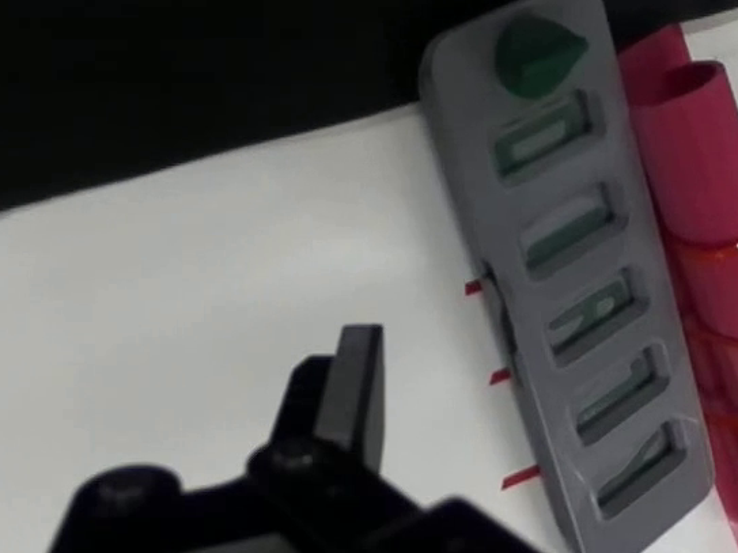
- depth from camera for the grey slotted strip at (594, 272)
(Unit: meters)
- 0.224 m
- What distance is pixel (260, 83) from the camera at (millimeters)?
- 189 mm
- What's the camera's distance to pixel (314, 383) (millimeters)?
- 138 mm
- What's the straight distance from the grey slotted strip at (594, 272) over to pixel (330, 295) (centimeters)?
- 6.6 cm
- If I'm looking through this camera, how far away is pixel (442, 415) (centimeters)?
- 22.5 cm
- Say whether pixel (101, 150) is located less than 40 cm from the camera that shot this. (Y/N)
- Y
